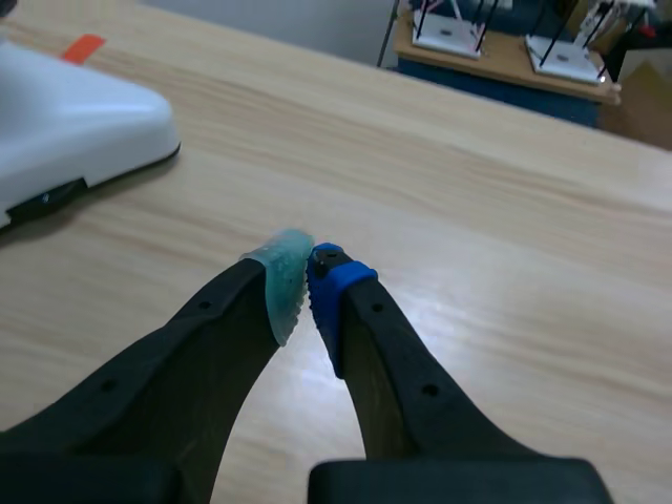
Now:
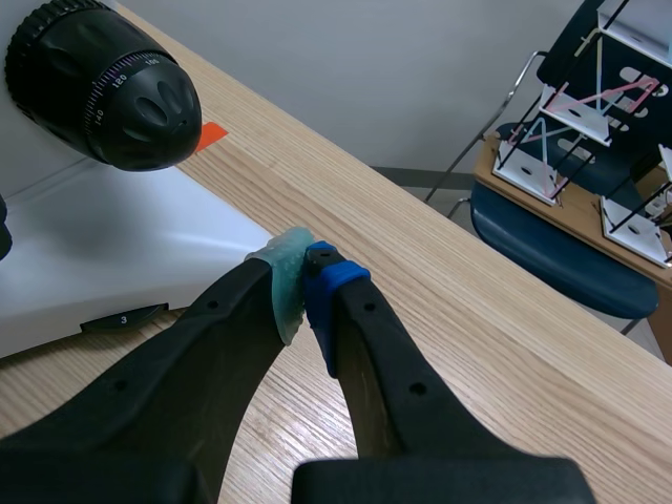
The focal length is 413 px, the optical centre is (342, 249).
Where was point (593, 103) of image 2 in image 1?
out of view
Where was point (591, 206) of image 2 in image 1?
[518, 49]
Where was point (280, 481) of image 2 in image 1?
hidden
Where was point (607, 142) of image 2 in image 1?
out of view
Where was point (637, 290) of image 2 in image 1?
[578, 113]
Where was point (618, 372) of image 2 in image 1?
[532, 142]
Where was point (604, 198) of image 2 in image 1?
[528, 37]
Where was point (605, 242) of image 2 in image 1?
[536, 77]
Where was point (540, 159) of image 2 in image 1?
[454, 16]
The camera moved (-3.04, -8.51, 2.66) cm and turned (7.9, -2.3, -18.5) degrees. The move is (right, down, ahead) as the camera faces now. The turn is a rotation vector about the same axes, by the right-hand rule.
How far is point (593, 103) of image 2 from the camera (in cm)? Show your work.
Same point in image 1: out of view, so can't triangulate
Depth by eye ≈ 95.3 cm
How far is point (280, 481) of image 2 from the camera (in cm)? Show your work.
Same point in image 1: hidden, so can't triangulate
Depth by eye ≈ 21.4 cm
